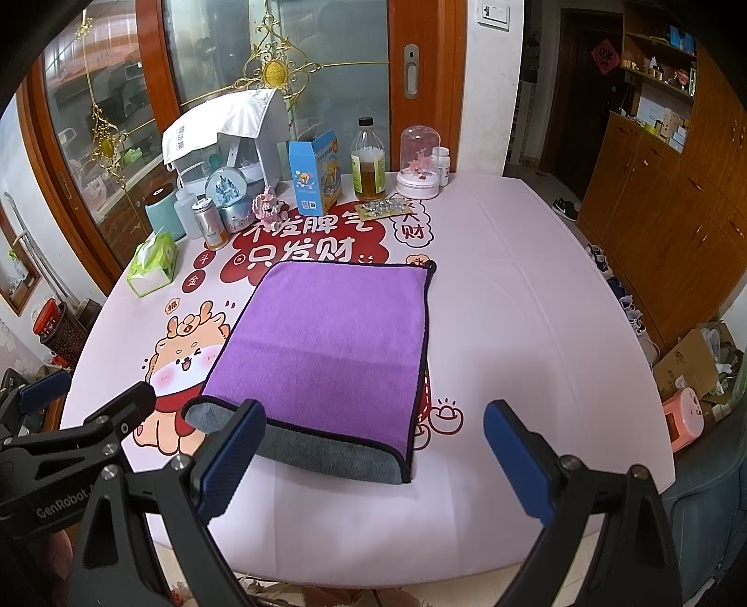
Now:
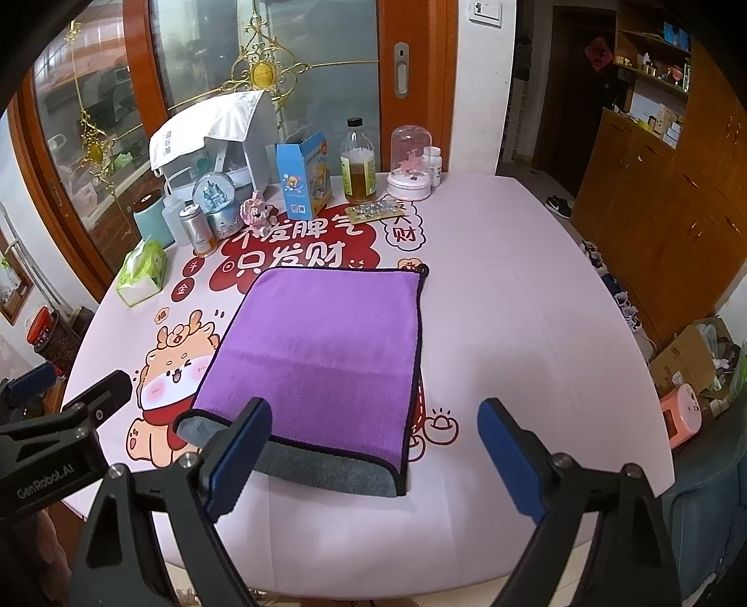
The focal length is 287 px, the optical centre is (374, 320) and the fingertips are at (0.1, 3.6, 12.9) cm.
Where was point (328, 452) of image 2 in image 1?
[336, 438]
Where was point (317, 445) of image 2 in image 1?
[325, 431]
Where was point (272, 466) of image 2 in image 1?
[279, 452]
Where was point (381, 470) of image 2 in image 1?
[387, 456]
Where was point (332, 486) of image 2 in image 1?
[338, 472]
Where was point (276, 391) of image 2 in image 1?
[285, 378]
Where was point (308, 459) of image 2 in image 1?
[315, 445]
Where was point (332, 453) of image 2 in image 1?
[339, 439]
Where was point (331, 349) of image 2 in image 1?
[338, 339]
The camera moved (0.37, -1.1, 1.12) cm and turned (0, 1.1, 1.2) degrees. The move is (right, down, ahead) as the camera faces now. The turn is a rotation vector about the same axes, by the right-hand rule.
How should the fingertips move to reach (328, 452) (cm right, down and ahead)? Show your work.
In image 1: (336, 438)
Lens distortion: too large to triangulate
Estimated depth ≈ 27.6 cm
Right of the camera ≈ -4.8 cm
Down from the camera ≈ 13.9 cm
From the fingertips = (right, down, depth) − fingertips = (-4.8, 13.9, 27.6) − (0.1, 3.6, 12.9) = (-4.9, 10.3, 14.7) cm
If I closed now, would that point be between the fingertips? no
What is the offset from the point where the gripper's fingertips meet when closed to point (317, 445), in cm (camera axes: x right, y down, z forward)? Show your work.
In image 1: (325, 431)
Lens distortion: too large to triangulate
Estimated depth ≈ 28.4 cm
Right of the camera ≈ -6.1 cm
Down from the camera ≈ 13.5 cm
From the fingertips = (right, down, depth) − fingertips = (-6.1, 13.5, 28.4) − (0.1, 3.6, 12.9) = (-6.2, 9.9, 15.5) cm
If I closed now, would that point be between the fingertips? no
